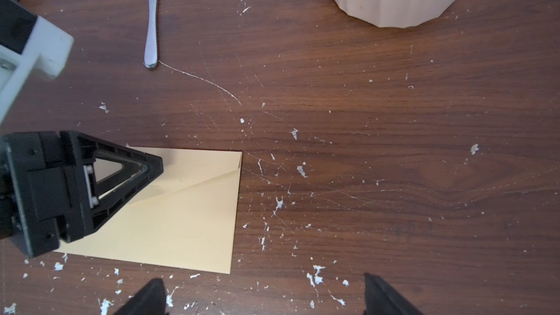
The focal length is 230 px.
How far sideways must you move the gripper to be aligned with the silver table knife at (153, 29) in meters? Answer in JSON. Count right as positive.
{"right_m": -0.146}
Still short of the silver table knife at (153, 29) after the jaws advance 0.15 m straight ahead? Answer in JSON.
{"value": true}
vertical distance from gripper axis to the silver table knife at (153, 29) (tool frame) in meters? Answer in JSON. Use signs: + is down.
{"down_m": -0.102}
